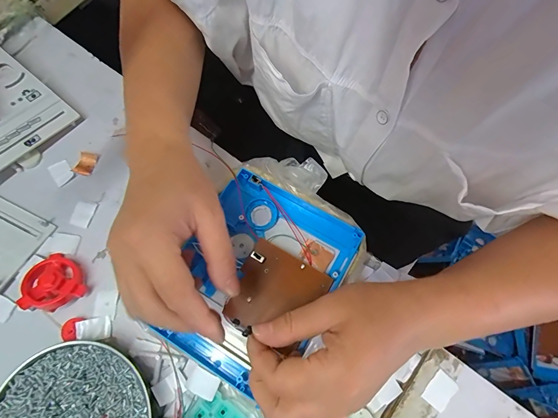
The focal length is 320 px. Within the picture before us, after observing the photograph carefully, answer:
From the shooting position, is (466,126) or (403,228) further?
(403,228)

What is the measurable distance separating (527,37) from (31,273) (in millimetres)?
425

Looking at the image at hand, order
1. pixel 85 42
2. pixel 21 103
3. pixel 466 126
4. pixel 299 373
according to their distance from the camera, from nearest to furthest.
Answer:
pixel 299 373 → pixel 466 126 → pixel 21 103 → pixel 85 42

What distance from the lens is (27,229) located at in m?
0.334

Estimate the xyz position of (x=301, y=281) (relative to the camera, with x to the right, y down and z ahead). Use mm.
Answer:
(20, 63, 279)

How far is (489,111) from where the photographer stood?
20.7 centimetres

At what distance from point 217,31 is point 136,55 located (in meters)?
0.078

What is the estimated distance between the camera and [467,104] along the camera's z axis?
21.4 cm

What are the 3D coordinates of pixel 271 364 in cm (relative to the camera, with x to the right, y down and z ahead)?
(-0.5, 9.8, 20.2)

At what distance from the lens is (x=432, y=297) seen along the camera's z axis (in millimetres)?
215

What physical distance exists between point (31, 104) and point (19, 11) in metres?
0.158

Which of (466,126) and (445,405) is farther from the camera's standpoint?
(445,405)

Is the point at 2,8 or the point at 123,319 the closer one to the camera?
the point at 123,319

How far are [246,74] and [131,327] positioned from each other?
313mm

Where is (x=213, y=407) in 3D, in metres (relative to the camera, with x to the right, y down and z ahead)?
(-0.057, 0.173, 0.280)

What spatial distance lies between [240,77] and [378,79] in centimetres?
22.4

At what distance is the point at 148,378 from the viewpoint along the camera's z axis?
0.293 metres

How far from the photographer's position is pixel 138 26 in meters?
0.280

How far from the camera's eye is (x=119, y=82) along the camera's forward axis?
1.324ft

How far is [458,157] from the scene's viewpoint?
0.248m

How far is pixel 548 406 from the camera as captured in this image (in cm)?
68.6

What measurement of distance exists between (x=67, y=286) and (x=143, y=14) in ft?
0.851

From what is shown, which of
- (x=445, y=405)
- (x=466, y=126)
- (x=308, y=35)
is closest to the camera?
(x=466, y=126)
